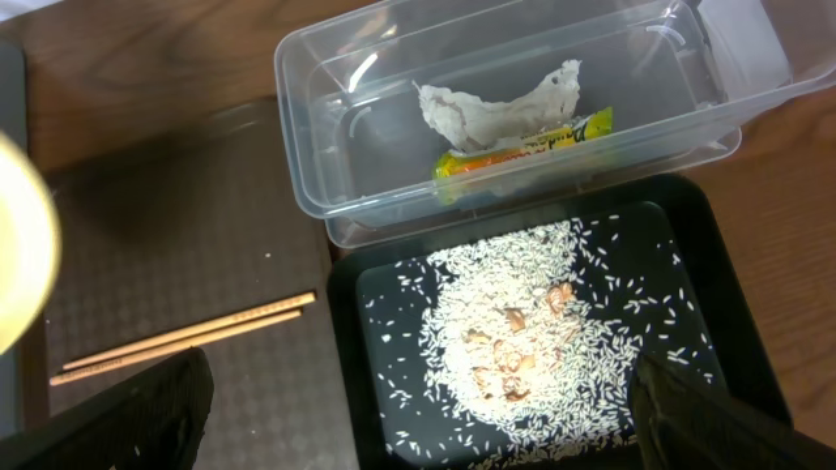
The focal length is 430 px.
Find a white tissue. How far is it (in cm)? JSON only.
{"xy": [472, 122], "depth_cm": 33.0}
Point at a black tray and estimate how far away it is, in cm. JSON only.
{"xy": [666, 196], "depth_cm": 31.1}
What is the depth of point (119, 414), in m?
0.067
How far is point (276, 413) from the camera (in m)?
0.341
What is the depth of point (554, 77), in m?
0.335
